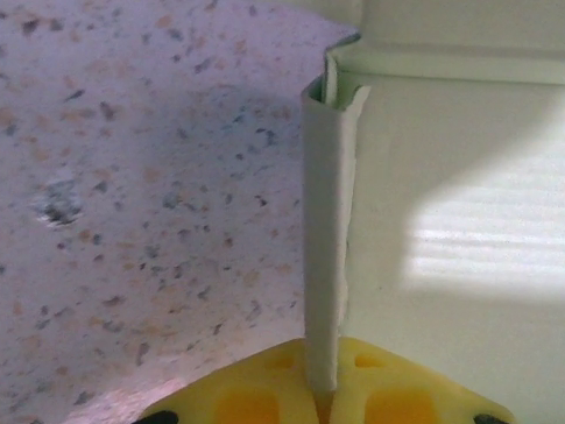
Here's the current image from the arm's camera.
I'd like the distance from the camera to the spot at pixel x=79, y=401. (Unit: millimeters)
Depth: 97 mm.
How far is the paper box located at x=528, y=223 from where the picture was taken (millimeters)?
Close to 116 mm.
The spot at pixel x=221, y=383 and the spot at pixel x=517, y=73: which of them is farther from the lens?
It would be the spot at pixel x=517, y=73.
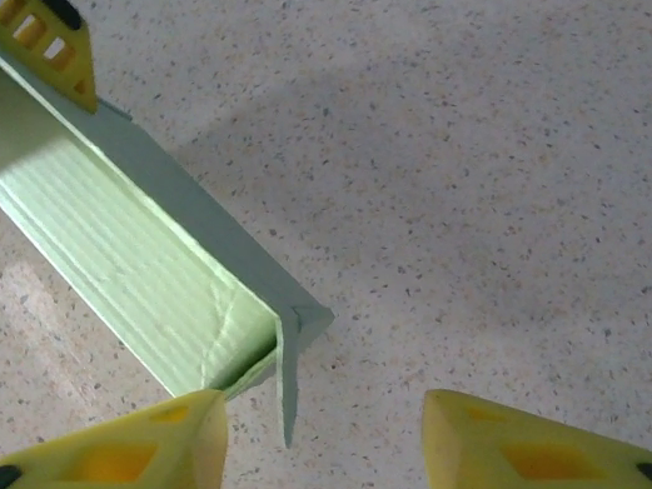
I'd like the distance from the camera to the box located at x=127, y=238. (Unit: millimeters)
Depth: 141 mm.
How far is the spot at pixel x=570, y=0 from where the picture was taken (millimeters)?
Close to 287 mm.
The spot at pixel x=168, y=179 and the spot at pixel x=413, y=330: which of them is farther from the lens?
It would be the spot at pixel x=413, y=330.
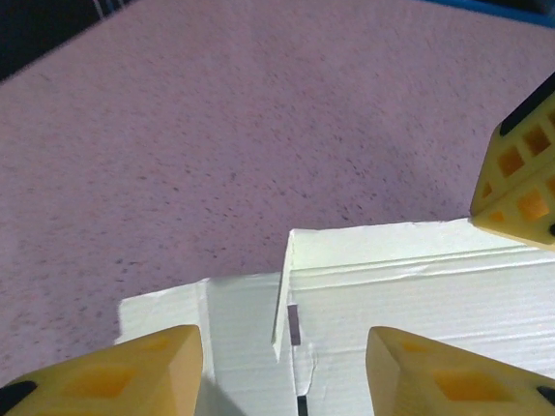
I'd like the distance from the camera to the card located at x=434, y=296. (Unit: millimeters)
Depth: 182 mm.
How far is the spot at pixel x=243, y=10 from where the picture was taken (millimeters)?
Close to 490 mm.
The spot at pixel x=360, y=164 and the spot at pixel x=163, y=335: which of them is farther from the lens?
It would be the spot at pixel x=360, y=164.
